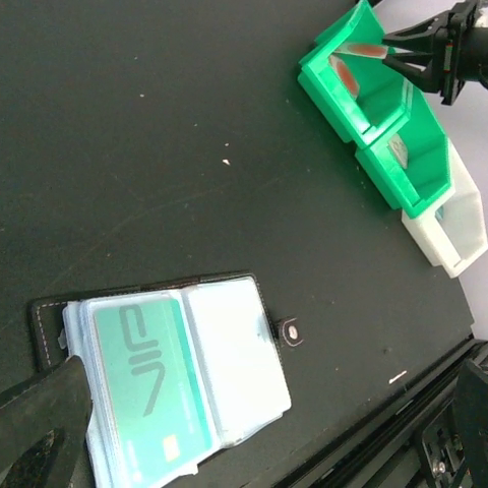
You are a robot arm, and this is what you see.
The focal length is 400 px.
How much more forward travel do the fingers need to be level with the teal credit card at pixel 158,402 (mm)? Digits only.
74

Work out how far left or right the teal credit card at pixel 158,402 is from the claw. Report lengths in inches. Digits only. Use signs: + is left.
+2.3

